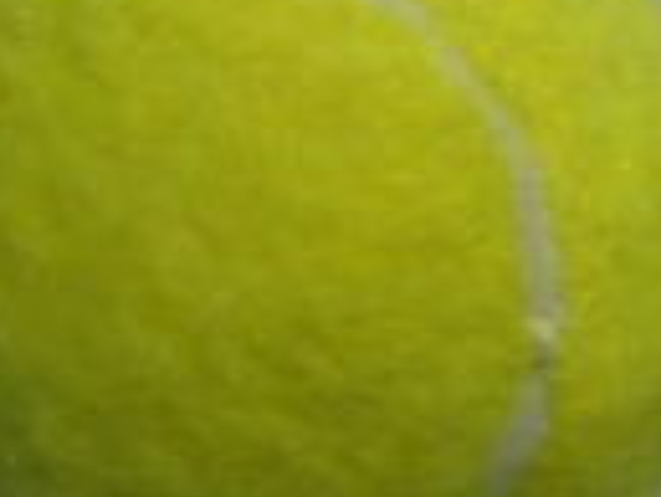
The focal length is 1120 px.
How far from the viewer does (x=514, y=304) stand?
0.075m

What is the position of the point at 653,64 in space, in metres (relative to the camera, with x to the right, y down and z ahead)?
(0.023, -0.013, 0.084)

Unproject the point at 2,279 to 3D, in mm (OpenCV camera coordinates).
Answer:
(-24, 2, 78)

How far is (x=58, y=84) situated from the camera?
0.251ft

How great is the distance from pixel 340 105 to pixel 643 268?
24 millimetres

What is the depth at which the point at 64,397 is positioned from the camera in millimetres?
76

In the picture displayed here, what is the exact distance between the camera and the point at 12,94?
0.078 meters

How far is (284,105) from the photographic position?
2.87 inches

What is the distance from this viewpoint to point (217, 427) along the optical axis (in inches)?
2.92

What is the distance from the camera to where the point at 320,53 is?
0.073 m

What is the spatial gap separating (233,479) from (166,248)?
0.053ft

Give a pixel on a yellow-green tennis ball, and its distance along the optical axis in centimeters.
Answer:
[294, 253], 7.2 centimeters

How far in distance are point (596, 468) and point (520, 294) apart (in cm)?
1.5

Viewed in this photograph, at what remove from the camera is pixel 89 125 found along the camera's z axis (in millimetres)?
75
